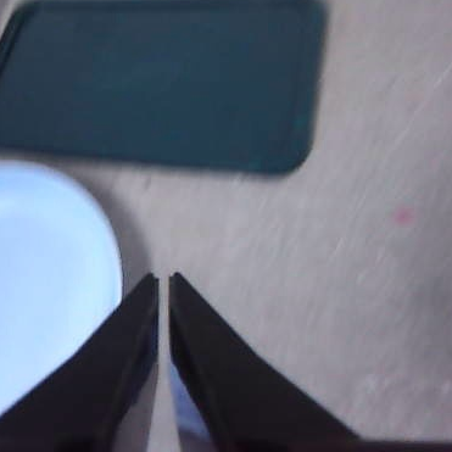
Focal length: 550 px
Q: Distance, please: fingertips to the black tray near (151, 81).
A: 305 millimeters
